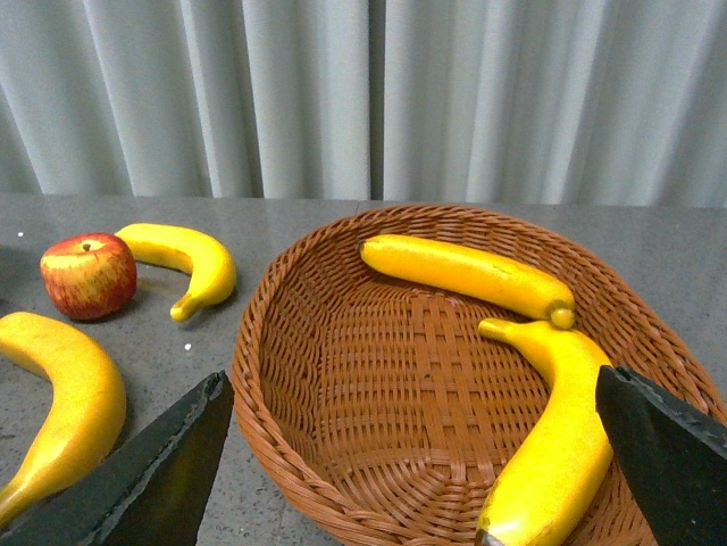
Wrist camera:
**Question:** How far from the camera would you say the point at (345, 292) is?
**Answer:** Approximately 403mm

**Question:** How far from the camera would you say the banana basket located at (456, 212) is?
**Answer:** Approximately 425mm

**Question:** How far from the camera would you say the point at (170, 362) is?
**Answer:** Approximately 345mm

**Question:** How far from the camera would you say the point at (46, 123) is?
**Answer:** Approximately 629mm

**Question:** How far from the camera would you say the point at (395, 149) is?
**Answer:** Approximately 623mm

